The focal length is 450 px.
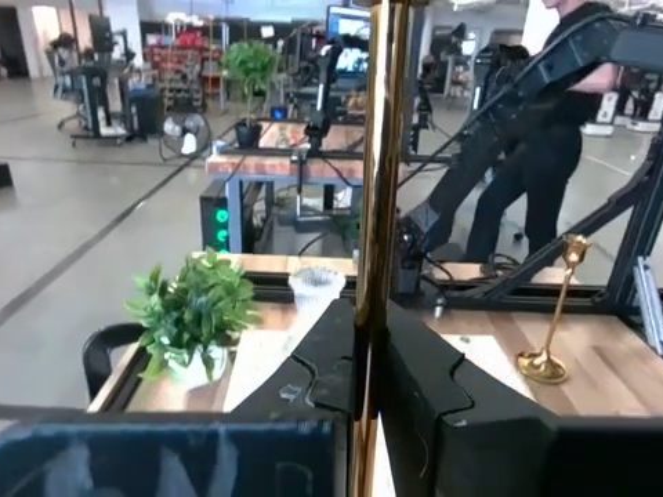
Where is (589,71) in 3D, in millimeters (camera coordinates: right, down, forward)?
(275, -189, 481)

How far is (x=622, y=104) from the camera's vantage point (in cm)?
431.2

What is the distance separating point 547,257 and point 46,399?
70.57 inches

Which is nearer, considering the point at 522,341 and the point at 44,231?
the point at 522,341

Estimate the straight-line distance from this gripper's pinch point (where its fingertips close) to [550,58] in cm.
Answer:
49.9

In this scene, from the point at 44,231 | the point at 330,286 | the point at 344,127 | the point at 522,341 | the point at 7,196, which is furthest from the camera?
the point at 7,196

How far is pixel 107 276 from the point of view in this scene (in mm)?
2560

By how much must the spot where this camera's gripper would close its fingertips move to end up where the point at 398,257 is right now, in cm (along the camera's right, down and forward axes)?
(10.2, -0.5, 63.1)

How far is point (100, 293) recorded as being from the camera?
2.393 metres

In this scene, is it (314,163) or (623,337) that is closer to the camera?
(623,337)

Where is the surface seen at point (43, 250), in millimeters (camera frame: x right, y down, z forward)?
(-1872, 14, 2847)

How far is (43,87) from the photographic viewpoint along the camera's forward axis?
197.96 inches

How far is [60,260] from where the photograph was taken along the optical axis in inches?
107.66

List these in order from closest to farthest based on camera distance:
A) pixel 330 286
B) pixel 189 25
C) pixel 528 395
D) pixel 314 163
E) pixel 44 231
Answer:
pixel 330 286 → pixel 528 395 → pixel 314 163 → pixel 44 231 → pixel 189 25

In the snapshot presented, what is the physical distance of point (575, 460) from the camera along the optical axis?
36 mm

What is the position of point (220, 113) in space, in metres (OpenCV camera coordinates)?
(-1.193, -1.443, 4.777)

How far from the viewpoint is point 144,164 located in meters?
4.845

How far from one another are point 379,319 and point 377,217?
0.069 ft

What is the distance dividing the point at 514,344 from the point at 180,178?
4.251 m

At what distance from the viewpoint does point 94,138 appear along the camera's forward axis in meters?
5.218

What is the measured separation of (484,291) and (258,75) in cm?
139.3

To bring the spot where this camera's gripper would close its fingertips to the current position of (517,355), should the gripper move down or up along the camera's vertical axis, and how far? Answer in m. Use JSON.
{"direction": "down", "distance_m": 0.137}

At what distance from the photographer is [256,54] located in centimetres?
176.2

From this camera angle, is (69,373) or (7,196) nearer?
(69,373)

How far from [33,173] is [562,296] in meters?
5.080

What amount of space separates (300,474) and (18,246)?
350.3cm

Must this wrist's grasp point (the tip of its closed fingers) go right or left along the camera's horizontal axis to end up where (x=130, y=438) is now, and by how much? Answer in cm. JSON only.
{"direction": "left", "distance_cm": 2.3}
